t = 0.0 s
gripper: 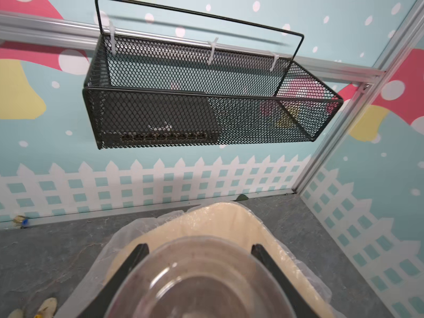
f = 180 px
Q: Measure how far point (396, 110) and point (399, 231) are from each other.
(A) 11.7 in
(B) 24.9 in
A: A
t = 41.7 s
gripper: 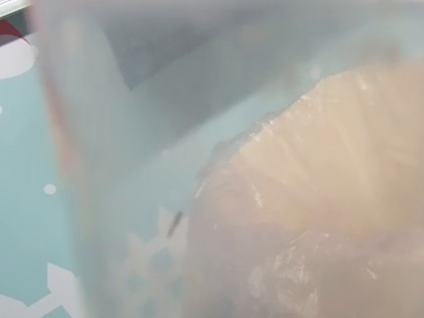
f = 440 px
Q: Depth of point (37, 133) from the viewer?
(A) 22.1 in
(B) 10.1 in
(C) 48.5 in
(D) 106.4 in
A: A
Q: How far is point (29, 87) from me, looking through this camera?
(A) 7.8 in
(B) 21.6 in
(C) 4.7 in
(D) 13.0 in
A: B
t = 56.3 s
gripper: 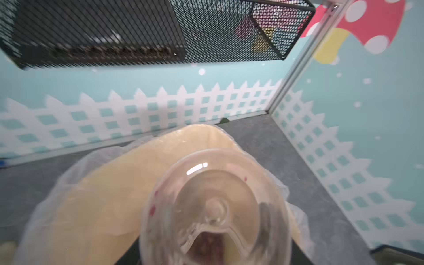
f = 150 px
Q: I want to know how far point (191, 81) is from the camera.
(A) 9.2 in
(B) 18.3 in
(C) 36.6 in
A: B
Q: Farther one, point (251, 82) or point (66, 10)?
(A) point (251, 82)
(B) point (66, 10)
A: A
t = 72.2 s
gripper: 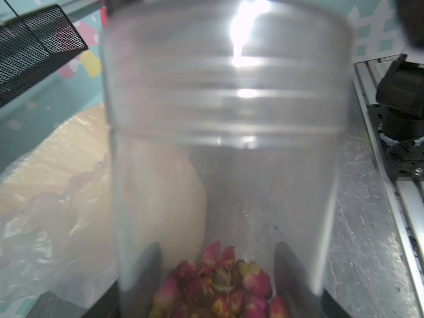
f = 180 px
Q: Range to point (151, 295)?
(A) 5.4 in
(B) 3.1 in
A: B
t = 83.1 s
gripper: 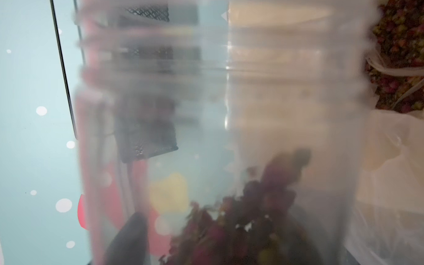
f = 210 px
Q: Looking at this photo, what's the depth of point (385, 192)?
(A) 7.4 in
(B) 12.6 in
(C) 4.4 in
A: C
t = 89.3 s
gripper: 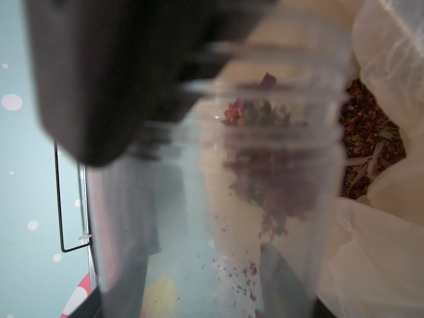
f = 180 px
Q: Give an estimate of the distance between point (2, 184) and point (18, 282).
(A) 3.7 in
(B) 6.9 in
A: B
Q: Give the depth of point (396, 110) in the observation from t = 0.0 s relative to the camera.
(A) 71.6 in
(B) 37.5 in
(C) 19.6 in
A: C
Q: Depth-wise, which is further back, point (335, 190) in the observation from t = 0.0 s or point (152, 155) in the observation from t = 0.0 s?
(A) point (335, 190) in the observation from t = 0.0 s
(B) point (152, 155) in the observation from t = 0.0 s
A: A
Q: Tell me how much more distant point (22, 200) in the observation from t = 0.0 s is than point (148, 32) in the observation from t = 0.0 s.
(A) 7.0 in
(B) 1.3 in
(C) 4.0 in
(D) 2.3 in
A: C
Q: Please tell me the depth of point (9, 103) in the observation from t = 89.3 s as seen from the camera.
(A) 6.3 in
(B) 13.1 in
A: B
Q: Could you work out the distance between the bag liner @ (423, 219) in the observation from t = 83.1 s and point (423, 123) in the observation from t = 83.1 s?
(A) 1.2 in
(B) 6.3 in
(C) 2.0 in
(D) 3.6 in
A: C
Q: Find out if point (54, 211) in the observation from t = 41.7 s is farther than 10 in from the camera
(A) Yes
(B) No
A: A
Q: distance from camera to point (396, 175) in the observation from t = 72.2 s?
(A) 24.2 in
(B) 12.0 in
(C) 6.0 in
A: B
